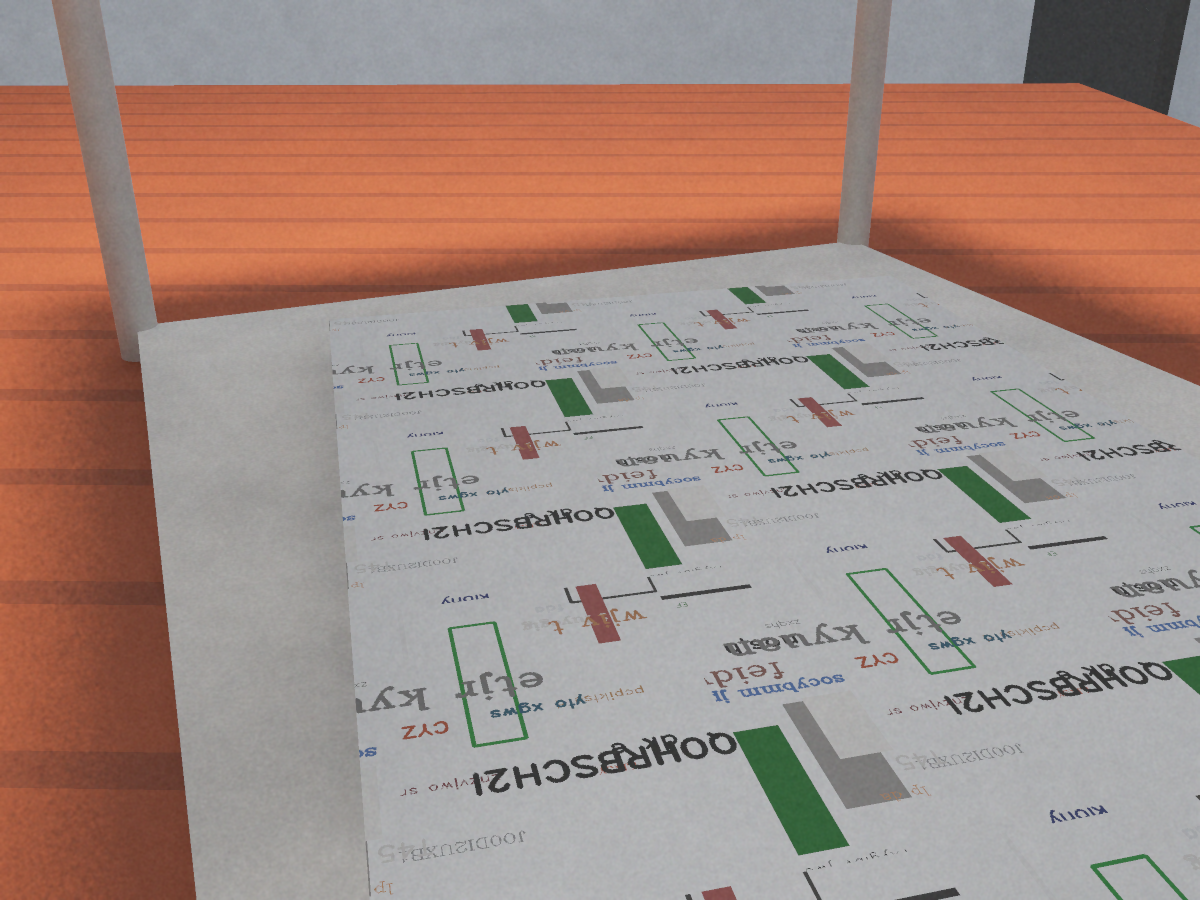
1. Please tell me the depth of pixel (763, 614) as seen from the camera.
about 6.9 in
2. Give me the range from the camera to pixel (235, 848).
about 5.7 in
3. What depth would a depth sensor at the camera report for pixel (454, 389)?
about 10.2 in
